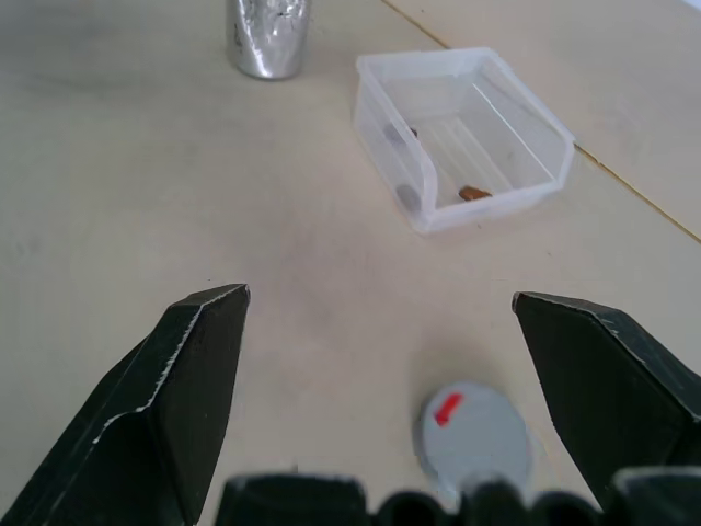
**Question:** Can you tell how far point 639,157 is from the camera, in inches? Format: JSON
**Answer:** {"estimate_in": 13.5}

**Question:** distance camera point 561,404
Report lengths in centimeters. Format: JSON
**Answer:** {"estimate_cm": 8.4}

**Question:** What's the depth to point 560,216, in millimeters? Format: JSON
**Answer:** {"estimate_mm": 288}

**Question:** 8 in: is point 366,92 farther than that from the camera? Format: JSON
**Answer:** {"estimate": true}

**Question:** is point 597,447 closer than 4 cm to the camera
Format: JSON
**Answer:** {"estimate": false}

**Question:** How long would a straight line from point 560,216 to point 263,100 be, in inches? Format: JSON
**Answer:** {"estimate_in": 8.4}

